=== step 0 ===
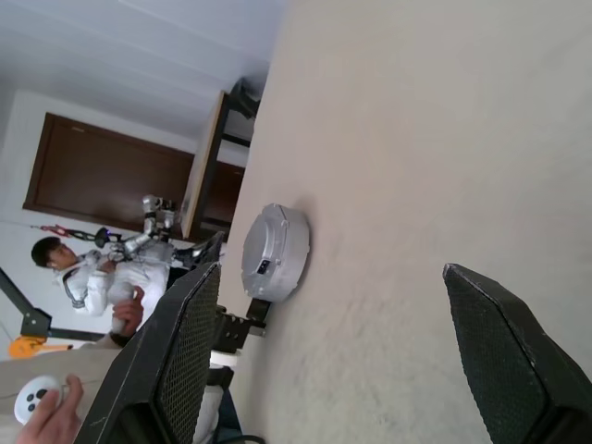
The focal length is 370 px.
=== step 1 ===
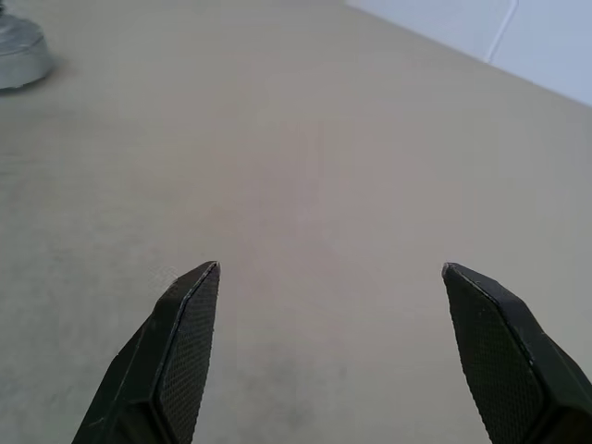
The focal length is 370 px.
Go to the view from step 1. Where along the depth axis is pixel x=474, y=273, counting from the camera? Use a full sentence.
The camera sees pixel x=474, y=273 at a depth of 9.3 cm.
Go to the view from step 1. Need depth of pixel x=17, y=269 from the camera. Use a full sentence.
Pixel x=17, y=269 lies at roughly 17.3 cm from the camera.
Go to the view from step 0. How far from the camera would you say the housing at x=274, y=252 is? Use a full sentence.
The distance between the lens and the housing at x=274, y=252 is 33.3 cm.
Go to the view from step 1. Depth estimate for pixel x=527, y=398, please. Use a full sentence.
The z-distance from the camera to pixel x=527, y=398 is 6.5 cm.
